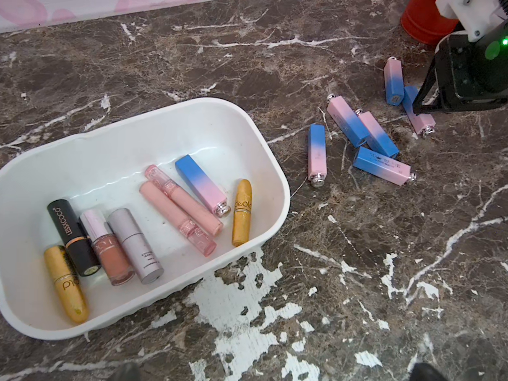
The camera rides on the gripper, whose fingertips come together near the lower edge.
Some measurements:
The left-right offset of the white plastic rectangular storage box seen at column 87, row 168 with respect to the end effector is 19.5 centimeters to the left.
